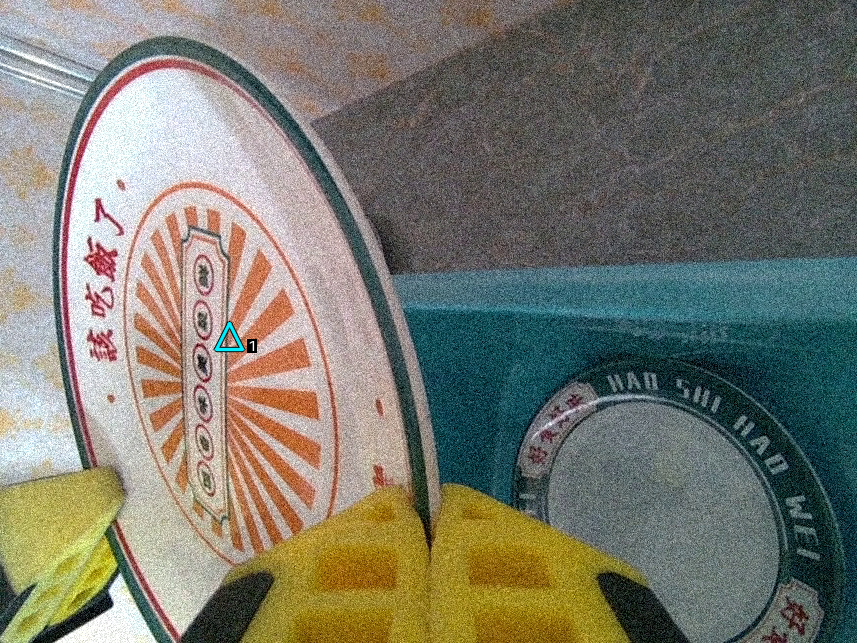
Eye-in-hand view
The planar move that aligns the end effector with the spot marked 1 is 0.054m left and 0.007m up.
